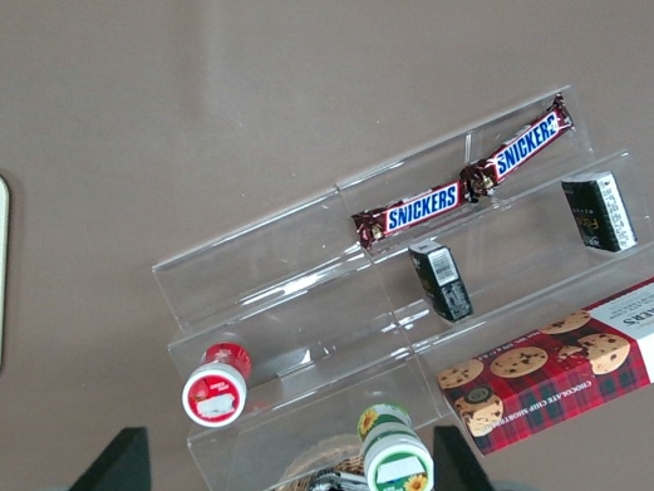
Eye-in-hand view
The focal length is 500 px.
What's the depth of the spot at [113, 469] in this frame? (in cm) Maybe 11.7 centimeters.
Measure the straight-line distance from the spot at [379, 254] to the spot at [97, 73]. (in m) Estimated: 0.360 meters.
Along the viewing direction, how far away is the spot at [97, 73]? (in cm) I'd say 54.3 centimeters.
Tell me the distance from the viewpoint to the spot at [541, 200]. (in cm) Its depth is about 58.3 centimeters.
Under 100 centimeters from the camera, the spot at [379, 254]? yes
